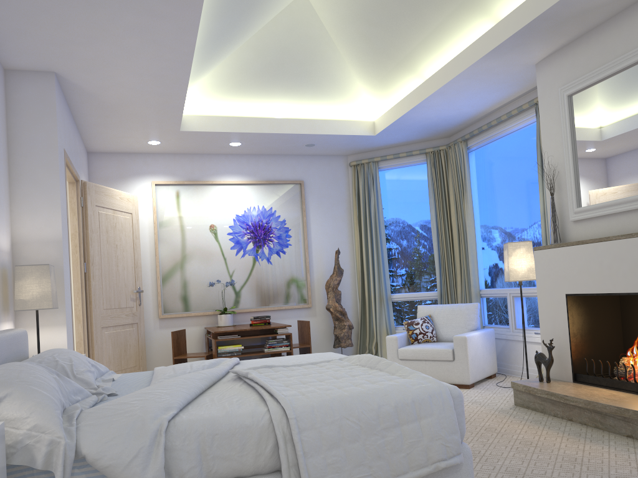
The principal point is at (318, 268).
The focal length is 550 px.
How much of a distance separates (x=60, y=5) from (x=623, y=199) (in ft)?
11.2

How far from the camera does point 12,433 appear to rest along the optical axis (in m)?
1.62

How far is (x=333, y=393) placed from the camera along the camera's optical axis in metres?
2.05

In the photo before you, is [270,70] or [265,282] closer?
[270,70]

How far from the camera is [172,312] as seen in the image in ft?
19.3

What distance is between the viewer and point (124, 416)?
6.03 ft

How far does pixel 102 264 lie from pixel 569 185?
3.94 m

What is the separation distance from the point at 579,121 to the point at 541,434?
2.08 m

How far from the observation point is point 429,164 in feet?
20.0

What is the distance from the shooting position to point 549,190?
4.05 m

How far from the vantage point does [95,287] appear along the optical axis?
4.90 m

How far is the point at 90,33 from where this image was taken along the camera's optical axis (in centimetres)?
322

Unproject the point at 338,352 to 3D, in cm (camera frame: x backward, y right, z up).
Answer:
(-640, 22, -98)

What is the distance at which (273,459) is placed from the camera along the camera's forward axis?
1.91 metres

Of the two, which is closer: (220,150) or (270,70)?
(270,70)

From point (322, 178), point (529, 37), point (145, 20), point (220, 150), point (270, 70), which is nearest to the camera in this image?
point (145, 20)

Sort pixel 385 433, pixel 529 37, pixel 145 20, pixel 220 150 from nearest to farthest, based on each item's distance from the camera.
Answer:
pixel 385 433
pixel 145 20
pixel 529 37
pixel 220 150

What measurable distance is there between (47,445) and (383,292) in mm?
4910

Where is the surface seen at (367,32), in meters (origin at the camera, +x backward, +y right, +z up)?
(-4.69, 0.41, 2.01)

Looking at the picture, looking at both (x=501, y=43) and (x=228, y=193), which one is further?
(x=228, y=193)

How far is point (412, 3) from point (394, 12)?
21 centimetres

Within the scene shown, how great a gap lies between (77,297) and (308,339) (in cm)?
224

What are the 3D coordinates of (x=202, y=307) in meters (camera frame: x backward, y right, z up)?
(-5.96, -1.26, -0.42)
